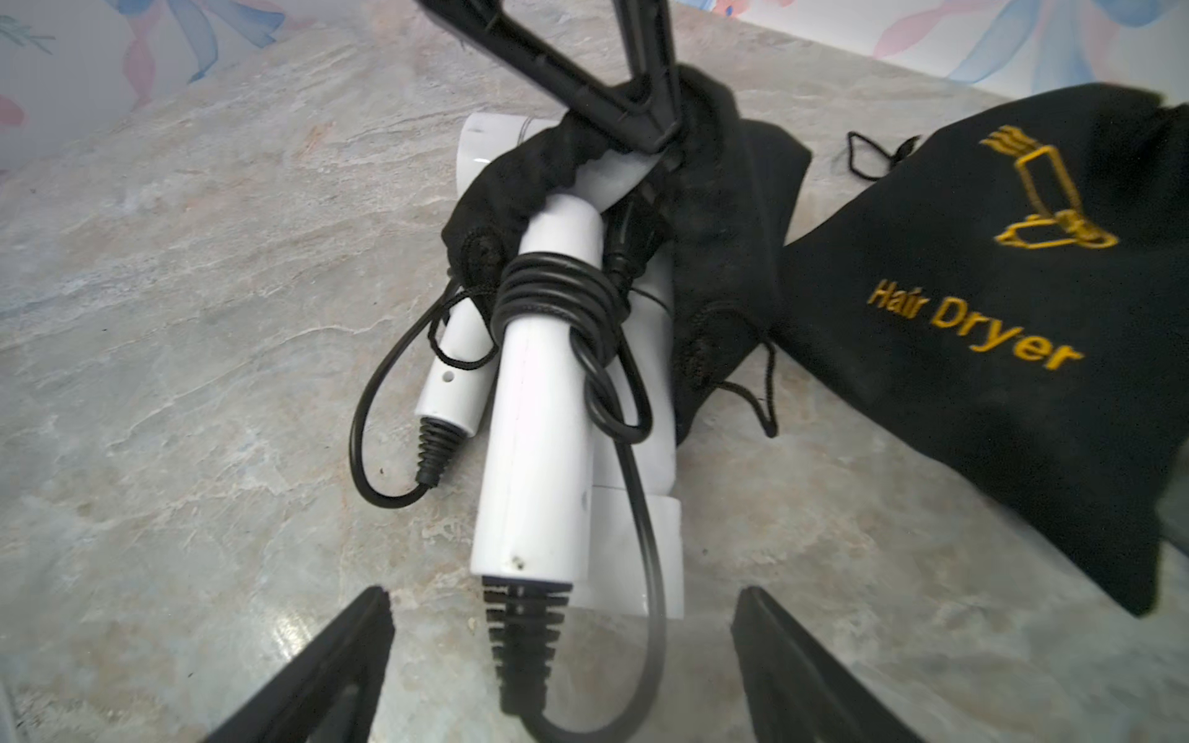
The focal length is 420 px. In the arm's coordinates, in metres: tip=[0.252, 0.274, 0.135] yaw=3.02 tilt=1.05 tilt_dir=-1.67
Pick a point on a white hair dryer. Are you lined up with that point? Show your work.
White hair dryer: pixel (540, 449)
Going straight down, the gripper lands at: (581, 639)
Offset right in the image ≈ -0.010 m
Offset up in the image ≈ 0.039 m
Image right, in the arm's axes = (cos(yaw), sin(yaw)) = (cos(3.02), sin(3.02)) = (-0.993, 0.121)
Image up, in the arm's axes = (-sin(yaw), cos(yaw)) = (-0.121, -0.993)
Move = offset right · image right + offset up · image up = -0.010 · (-0.993, 0.121) + 0.039 · (-0.121, -0.993) = (0.005, -0.040) m
New position = tip + move = (0.252, 0.274) + (0.005, -0.040) = (0.257, 0.234) m
Distance to move = √(0.005² + (-0.040)²) = 0.040 m
Lined up (within 0.02 m)? 0.040 ≥ 0.02, so no
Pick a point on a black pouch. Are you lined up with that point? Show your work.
Black pouch: pixel (715, 194)
Going straight down, the gripper lands at: (581, 639)
Offset right in the image ≈ 0.052 m
Offset up in the image ≈ 0.124 m
Image right, in the arm's axes = (cos(yaw), sin(yaw)) = (cos(3.02), sin(3.02)) = (-0.993, 0.121)
Image up, in the arm's axes = (-sin(yaw), cos(yaw)) = (-0.121, -0.993)
Move = offset right · image right + offset up · image up = 0.052 · (-0.993, 0.121) + 0.124 · (-0.121, -0.993) = (-0.067, -0.117) m
New position = tip + move = (0.252, 0.274) + (-0.067, -0.117) = (0.185, 0.157) m
Distance to move = √((-0.067)² + (-0.117)²) = 0.135 m
Lined up (within 0.02 m)? 0.135 ≥ 0.02, so no
